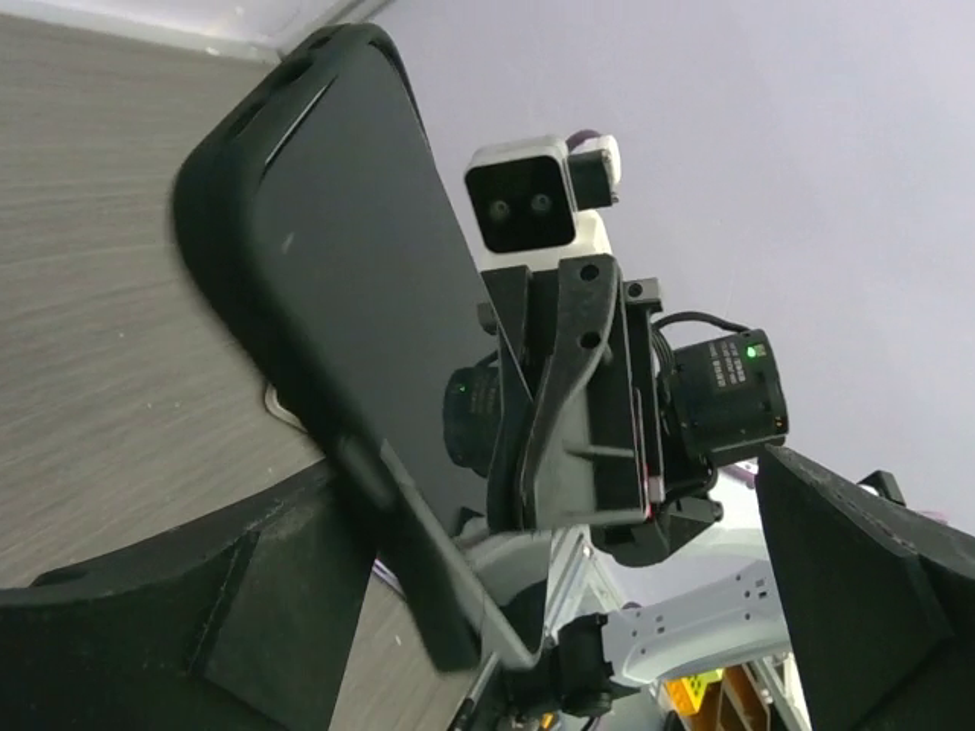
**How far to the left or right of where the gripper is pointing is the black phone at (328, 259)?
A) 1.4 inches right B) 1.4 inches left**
B

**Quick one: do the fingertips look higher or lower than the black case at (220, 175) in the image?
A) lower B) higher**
A

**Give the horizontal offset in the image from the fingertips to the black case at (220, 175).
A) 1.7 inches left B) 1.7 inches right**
A

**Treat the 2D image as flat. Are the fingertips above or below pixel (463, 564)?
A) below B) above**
B

